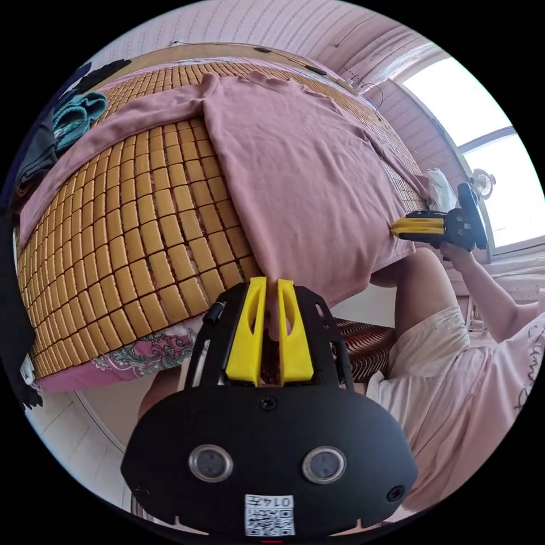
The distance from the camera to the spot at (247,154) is 22.1 cm.
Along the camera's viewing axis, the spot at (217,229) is 20.3 cm out.
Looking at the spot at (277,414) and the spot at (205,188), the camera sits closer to the spot at (277,414).
